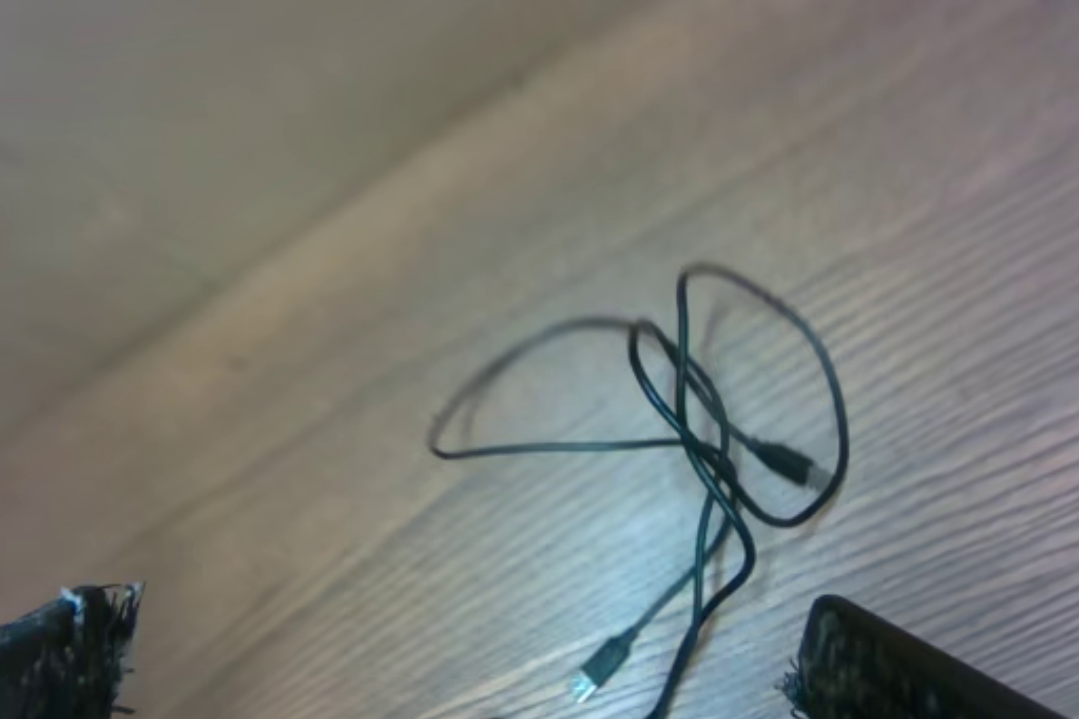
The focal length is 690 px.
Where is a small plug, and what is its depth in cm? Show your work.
Location: (607, 661)
Endpoints: (573, 694), (632, 635)
Size in pixels = √((632 - 573)² + (694 - 635)²) = 83 px
True size ≈ 4.9 cm
Depth = focal length · true size / size in pixels = 690 · 4.9 / 83 = 40.7 cm
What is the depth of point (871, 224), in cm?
40.6
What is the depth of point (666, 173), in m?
0.46
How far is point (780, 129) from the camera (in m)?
0.44
